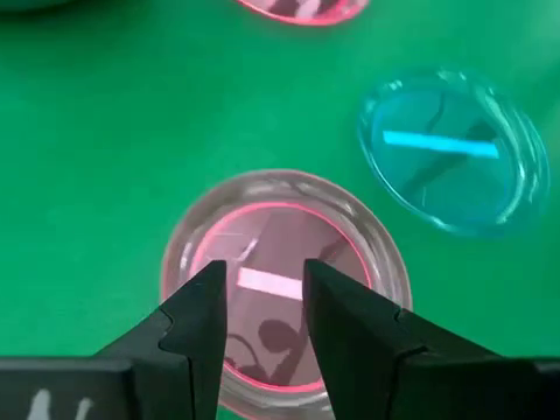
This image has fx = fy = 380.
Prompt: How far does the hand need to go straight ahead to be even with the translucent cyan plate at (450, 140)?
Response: around 21.4 cm

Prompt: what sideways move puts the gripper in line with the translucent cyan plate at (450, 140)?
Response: right 17.2 cm

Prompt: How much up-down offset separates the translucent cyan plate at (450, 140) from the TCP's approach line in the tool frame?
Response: up 0.7 cm

